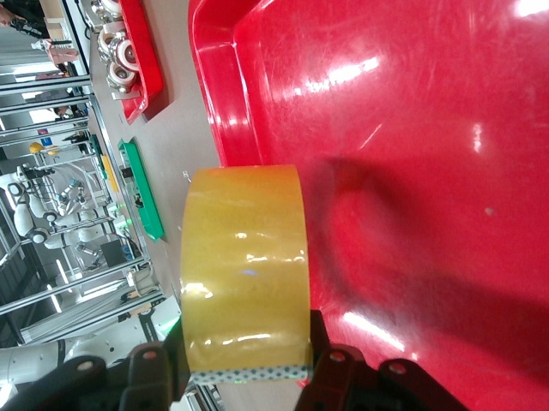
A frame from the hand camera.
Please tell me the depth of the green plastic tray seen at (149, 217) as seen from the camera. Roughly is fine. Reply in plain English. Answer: Along the camera's viewing axis, the green plastic tray seen at (149, 217) is 100 cm out.
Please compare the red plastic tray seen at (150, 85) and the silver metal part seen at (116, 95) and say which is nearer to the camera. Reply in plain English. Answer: Between the red plastic tray seen at (150, 85) and the silver metal part seen at (116, 95), the one that comes first in depth is the red plastic tray.
